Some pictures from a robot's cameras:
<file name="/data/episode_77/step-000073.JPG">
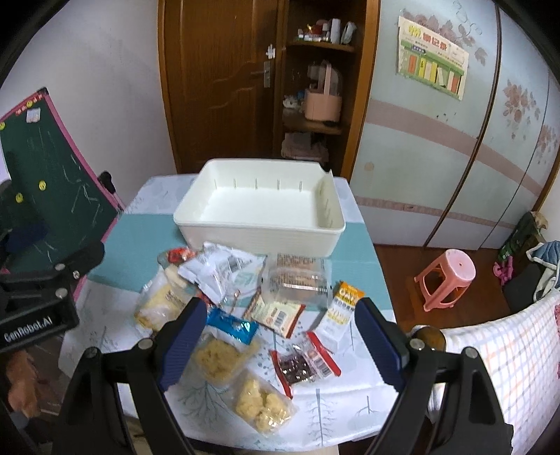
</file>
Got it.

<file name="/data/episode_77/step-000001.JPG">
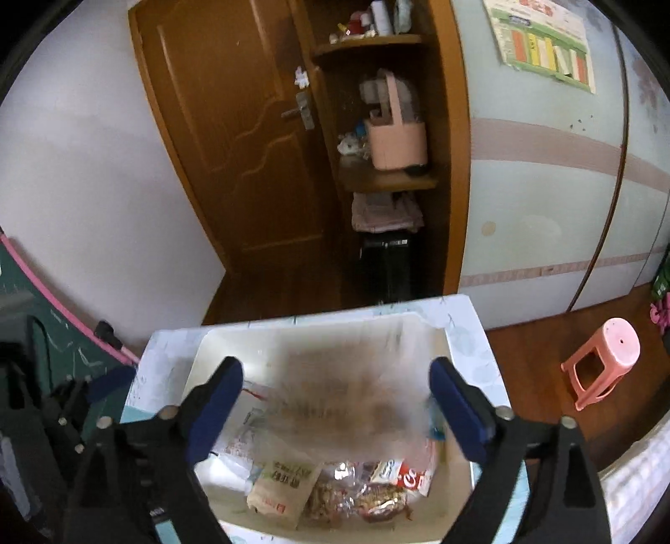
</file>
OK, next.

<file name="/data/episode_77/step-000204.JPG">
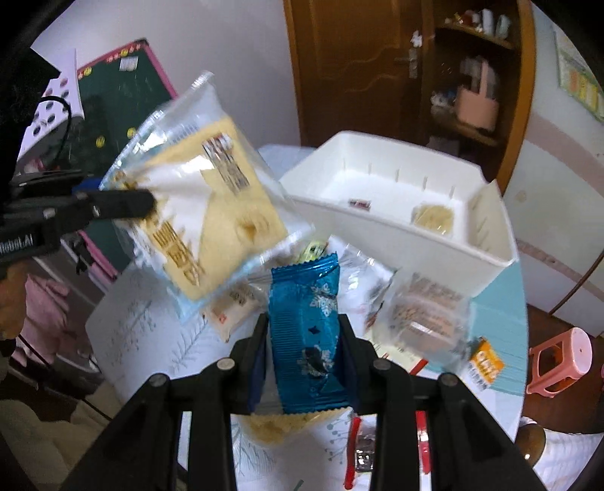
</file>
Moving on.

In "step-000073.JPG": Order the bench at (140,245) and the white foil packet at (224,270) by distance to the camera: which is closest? the white foil packet
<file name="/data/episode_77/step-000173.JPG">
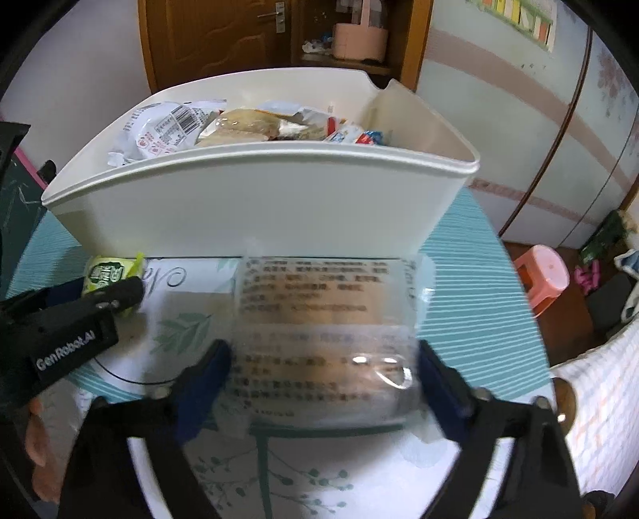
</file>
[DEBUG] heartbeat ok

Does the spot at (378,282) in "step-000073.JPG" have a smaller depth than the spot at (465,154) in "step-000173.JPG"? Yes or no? no
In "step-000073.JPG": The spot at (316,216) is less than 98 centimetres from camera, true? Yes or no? yes
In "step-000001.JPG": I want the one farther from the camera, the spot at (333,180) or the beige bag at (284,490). the spot at (333,180)
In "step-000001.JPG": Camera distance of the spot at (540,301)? 86.3 centimetres
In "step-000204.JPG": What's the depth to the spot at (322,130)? 145.2 centimetres
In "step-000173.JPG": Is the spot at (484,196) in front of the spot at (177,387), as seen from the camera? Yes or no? no
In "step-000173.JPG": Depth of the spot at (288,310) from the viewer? 9.2 centimetres
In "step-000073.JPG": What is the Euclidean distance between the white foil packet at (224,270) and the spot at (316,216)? 27.0 centimetres
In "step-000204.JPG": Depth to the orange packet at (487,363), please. 17.0 centimetres
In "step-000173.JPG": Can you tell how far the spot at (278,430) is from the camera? 10.4 centimetres
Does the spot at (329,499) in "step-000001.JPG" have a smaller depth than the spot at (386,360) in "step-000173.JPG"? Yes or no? no
